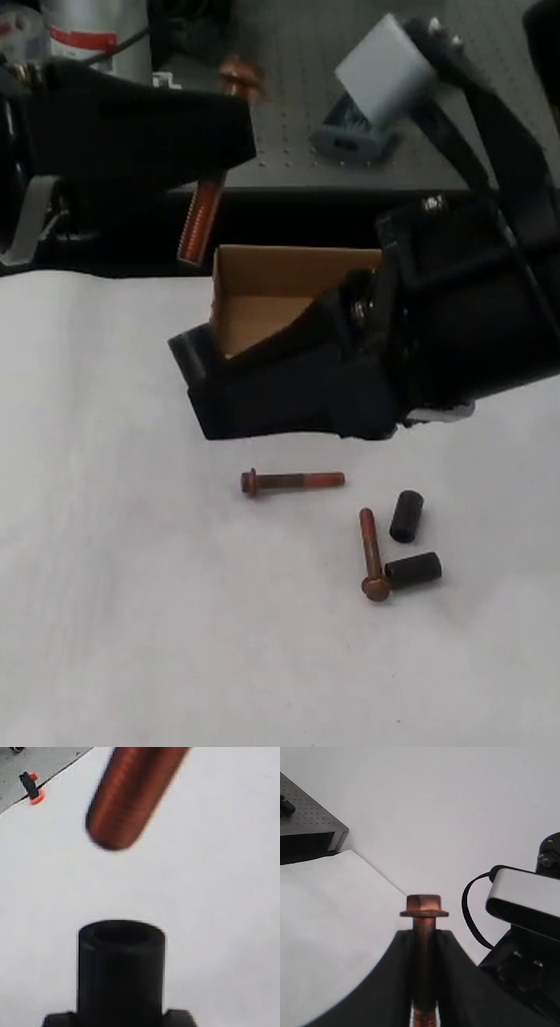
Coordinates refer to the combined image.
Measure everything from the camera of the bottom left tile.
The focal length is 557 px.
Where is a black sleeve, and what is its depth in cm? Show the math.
Pixel: (120, 969)
Edges: (76, 1012), (161, 1014)
Apparent size = √((161 - 76)² + (1014 - 1012)²) = 85 px
Physical size ≈ 1.7 cm
Distance from the camera = focal length × physical size / apparent size = 557 × 1.7 / 85 = 11.1 cm
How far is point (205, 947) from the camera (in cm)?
44.3
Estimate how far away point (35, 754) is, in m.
2.239
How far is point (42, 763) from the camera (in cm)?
217.6
